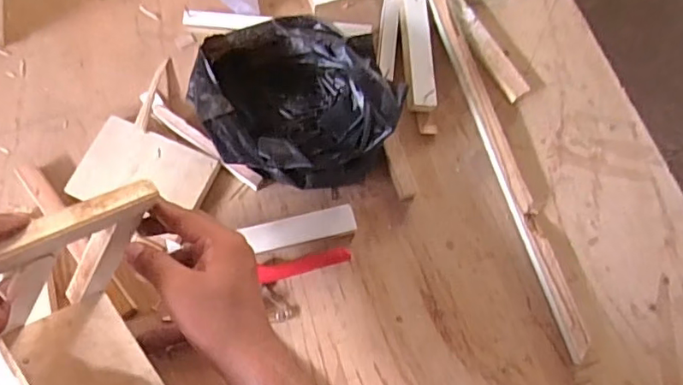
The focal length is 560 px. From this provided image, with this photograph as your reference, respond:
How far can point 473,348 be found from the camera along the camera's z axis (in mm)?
550

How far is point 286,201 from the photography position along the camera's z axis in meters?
0.581

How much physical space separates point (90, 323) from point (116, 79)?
0.869ft

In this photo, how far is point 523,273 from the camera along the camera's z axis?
0.570 meters

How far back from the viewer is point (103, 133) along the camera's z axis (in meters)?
0.570

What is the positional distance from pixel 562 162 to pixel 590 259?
0.106 metres

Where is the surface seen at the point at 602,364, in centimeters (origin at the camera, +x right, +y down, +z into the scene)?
(24.6, 16.2, 54.9)

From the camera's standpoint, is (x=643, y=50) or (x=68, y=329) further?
(x=643, y=50)

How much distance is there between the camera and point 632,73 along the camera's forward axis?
58.78 inches

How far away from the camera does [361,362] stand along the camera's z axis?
539 mm

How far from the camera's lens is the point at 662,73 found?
4.802 ft

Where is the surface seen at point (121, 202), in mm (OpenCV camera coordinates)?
(-158, 7, 401)

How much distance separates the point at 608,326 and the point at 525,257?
9.9cm

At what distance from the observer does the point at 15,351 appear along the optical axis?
17.34 inches

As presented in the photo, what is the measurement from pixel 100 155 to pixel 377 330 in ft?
1.076

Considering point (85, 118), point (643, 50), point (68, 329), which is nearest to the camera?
point (68, 329)

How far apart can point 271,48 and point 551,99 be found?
31.4cm

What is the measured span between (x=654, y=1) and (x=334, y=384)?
1.398 metres

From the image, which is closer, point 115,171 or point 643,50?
point 115,171

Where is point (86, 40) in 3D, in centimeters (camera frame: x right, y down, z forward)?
(-28.5, -16.9, 61.5)

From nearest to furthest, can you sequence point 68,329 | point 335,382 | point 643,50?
1. point 68,329
2. point 335,382
3. point 643,50

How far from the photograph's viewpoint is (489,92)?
2.065ft
